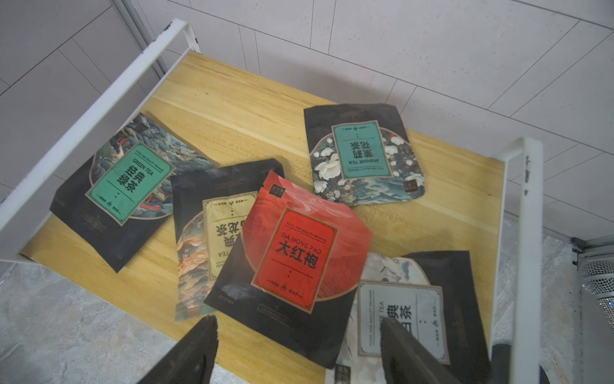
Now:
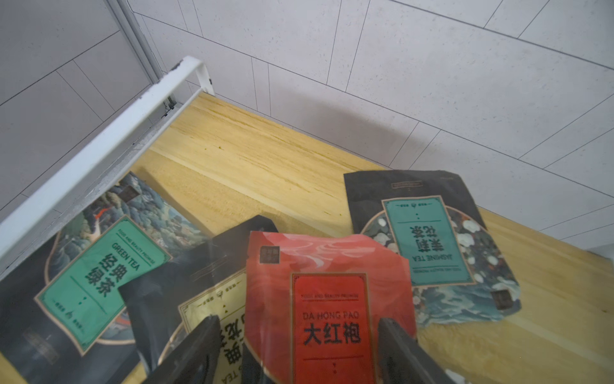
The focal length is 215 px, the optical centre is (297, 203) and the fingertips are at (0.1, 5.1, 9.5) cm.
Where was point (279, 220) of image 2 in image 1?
[253, 143]
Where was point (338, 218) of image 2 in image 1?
[297, 140]
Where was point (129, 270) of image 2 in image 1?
[146, 175]
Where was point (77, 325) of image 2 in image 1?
[115, 209]
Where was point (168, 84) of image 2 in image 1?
[162, 42]
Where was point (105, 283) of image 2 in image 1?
[130, 184]
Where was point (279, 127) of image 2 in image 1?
[253, 76]
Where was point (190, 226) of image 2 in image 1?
[187, 148]
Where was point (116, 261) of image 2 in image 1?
[136, 170]
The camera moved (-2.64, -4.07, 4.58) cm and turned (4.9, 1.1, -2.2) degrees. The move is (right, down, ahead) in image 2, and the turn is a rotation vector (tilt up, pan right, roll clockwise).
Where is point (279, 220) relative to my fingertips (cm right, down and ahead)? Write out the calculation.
In image 1: (253, 143)
Lens distortion: small, but non-square pixels can throw off triangulation
Estimated depth ≈ 12.8 cm
Right of the camera = (x - centre x) * depth / focal length = (279 - 297) * 12.8 / 215 = -1.1 cm
Down from the camera = (y - centre y) * depth / focal length = (220 - 203) * 12.8 / 215 = 1.0 cm
From the fingertips = (right, down, depth) - fingertips = (-1.1, 1.0, 12.8) - (0.1, 5.1, 9.5) = (-1.2, -4.1, 3.3) cm
If I closed now, would that point be between the fingertips? no
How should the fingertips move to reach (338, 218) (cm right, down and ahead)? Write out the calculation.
In image 1: (297, 140)
Lens distortion: small, but non-square pixels can throw off triangulation
Estimated depth ≈ 13.0 cm
Right of the camera = (x - centre x) * depth / focal length = (338 - 297) * 13.0 / 215 = 2.5 cm
Down from the camera = (y - centre y) * depth / focal length = (218 - 203) * 13.0 / 215 = 0.9 cm
From the fingertips = (right, down, depth) - fingertips = (2.5, 0.9, 13.0) - (0.1, 5.1, 9.5) = (2.4, -4.2, 3.5) cm
If I closed now, would that point be between the fingertips? no
